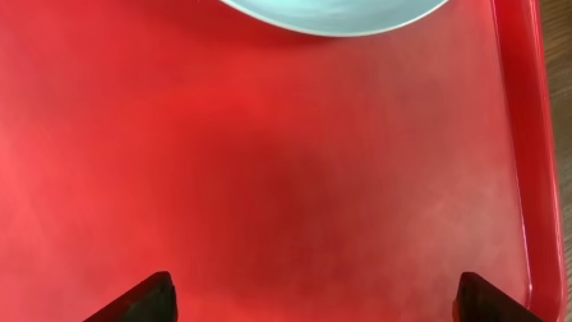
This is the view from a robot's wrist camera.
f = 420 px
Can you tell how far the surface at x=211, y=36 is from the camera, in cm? 16.1 cm
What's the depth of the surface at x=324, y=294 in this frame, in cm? 19.7 cm
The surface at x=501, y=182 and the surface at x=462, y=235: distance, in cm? 3.8 cm
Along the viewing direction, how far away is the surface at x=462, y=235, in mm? 222 mm
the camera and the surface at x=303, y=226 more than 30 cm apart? nope
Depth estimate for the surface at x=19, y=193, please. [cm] 14.9 cm
